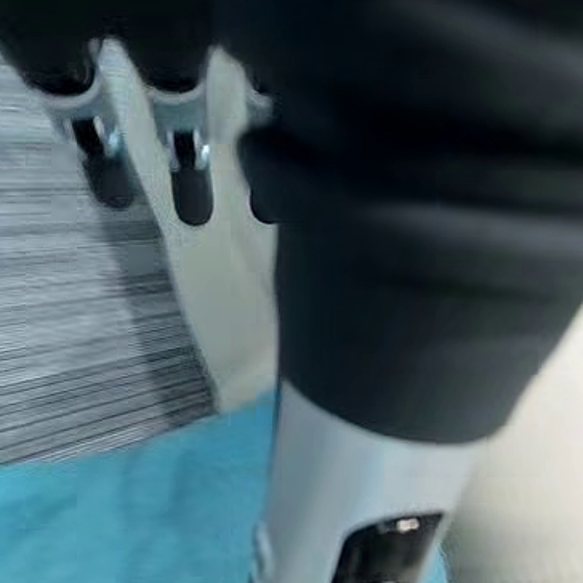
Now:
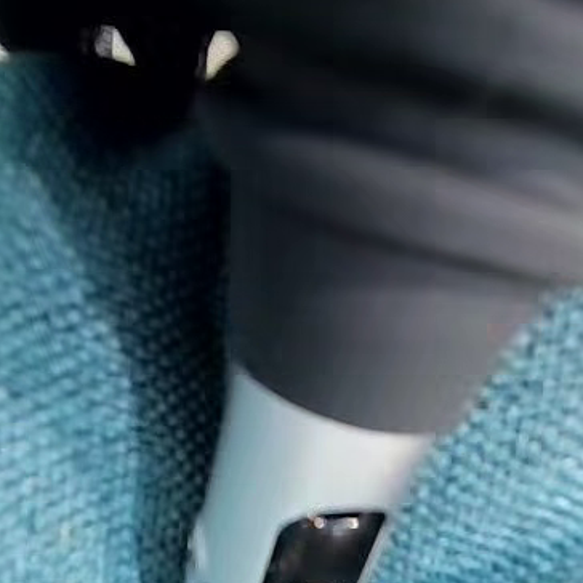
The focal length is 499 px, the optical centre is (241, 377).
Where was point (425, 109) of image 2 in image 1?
on the gripper
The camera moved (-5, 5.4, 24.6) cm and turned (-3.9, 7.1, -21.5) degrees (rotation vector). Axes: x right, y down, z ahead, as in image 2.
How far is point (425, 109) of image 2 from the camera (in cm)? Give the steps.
Same point in image 1: it moves with the camera, so can't triangulate
Depth: about 4.9 cm
